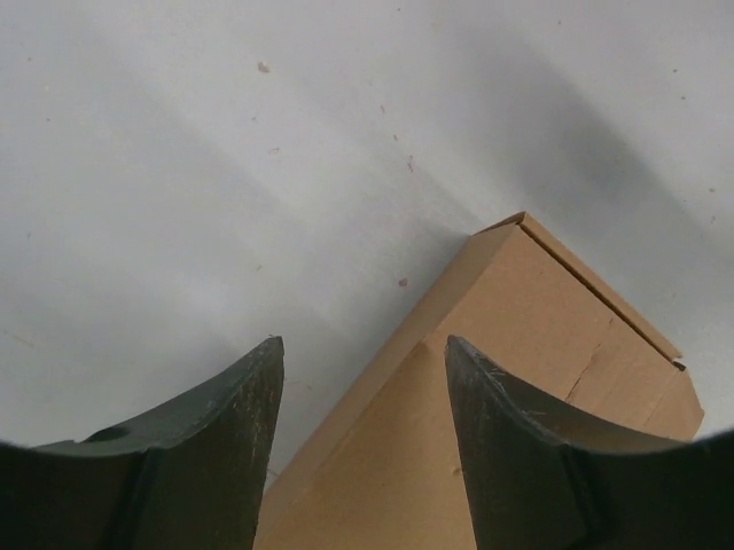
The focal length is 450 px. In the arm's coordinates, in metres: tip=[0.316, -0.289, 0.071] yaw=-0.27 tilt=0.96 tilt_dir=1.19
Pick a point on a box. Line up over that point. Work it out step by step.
Box: pixel (375, 481)
Spot straight below the gripper: (346, 325)
Gap right in the picture ~ 0.004 m
Gap up in the picture ~ -0.053 m
Picture right, in the arm's axes = (cos(yaw), sin(yaw)) = (cos(-0.27), sin(-0.27)) = (0.964, -0.267)
Picture up, in the arm's axes = (-sin(yaw), cos(yaw)) = (0.267, 0.964)
Move = gap right * picture right + gap up * picture up = 0.004 * (0.964, -0.267) + (-0.053) * (0.267, 0.964) = (-0.010, -0.052) m
Target = tip + move = (0.316, -0.289) + (-0.010, -0.052) = (0.306, -0.341) m
Distance to move = sqrt((-0.010)**2 + (-0.052)**2) = 0.053 m
Lined up before the move (within 0.02 m)? 0.053 >= 0.02, so no
